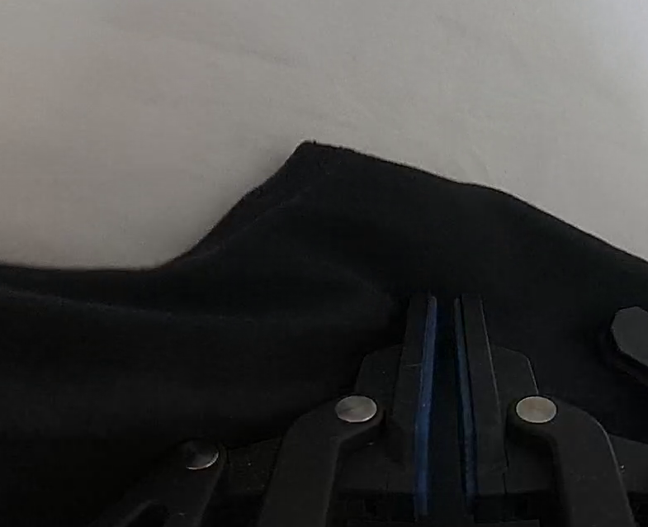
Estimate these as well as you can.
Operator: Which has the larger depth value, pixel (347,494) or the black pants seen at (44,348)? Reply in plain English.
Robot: My answer is the black pants seen at (44,348).
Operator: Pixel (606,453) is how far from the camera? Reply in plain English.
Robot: About 6.5 centimeters from the camera.
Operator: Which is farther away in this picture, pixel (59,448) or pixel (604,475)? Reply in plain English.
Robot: Pixel (59,448) sits farther back.
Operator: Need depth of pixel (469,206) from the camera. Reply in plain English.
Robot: That's 14.6 centimeters.
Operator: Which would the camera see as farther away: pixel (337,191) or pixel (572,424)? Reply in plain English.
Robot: That would be pixel (337,191).
